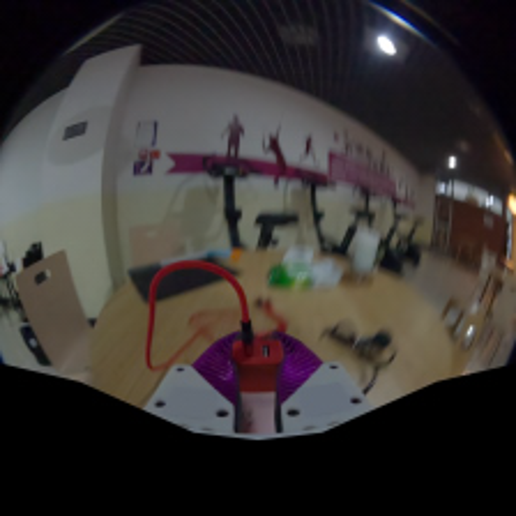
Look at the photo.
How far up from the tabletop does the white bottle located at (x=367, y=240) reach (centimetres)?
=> Approximately 15.6 cm.
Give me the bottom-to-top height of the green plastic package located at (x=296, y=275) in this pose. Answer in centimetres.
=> Approximately 4.2 cm.
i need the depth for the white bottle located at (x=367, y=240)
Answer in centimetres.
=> Approximately 55.5 cm.
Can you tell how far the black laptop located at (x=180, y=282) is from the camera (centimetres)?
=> Approximately 53.8 cm.
